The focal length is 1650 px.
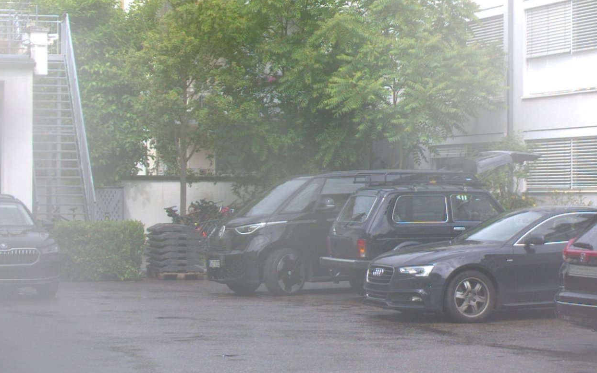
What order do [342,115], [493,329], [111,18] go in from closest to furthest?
[493,329]
[342,115]
[111,18]

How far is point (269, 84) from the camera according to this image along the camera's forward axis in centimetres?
4034

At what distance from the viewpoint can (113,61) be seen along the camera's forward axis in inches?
1629

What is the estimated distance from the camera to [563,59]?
37.9 meters

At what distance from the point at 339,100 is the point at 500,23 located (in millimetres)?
5856

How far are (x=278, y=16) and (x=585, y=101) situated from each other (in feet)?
24.0

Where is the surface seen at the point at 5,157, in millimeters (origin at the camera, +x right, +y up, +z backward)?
(-5407, 530, -30544)

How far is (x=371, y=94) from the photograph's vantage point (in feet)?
116

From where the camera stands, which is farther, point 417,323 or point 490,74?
point 490,74

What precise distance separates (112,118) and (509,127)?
9.75 m

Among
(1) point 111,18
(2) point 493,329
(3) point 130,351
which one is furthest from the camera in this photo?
(1) point 111,18

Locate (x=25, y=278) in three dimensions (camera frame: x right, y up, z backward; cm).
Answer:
(-379, -127, -2305)

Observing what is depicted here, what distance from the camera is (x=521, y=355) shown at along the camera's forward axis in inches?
611

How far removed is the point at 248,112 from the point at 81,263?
9.76m

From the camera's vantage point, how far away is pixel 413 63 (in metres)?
36.6

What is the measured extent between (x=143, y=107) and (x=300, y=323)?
23.1 m

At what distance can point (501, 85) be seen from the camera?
35.6 meters

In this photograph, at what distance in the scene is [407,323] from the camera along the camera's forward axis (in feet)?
64.0

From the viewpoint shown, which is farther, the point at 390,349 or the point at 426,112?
the point at 426,112

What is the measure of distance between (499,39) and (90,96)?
992 centimetres

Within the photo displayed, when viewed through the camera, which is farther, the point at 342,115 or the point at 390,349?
the point at 342,115

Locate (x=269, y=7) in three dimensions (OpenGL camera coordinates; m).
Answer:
(-0.66, 4.02, -37.26)

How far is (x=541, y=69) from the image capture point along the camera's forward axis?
3874cm
